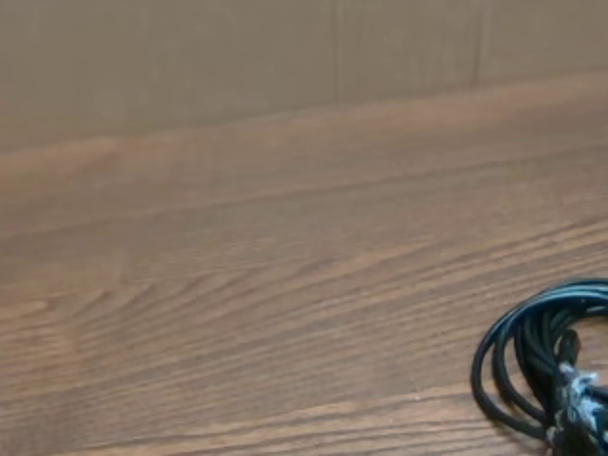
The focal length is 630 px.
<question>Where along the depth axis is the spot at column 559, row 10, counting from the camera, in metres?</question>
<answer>0.630 metres</answer>
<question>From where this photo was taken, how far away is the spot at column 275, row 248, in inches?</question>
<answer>16.7 inches</answer>
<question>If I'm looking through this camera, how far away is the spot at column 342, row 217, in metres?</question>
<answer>0.454 metres</answer>
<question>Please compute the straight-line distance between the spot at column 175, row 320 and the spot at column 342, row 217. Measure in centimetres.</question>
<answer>14.8 centimetres</answer>
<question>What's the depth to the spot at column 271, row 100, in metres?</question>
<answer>0.620 metres</answer>
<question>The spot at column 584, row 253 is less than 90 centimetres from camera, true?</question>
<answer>yes</answer>
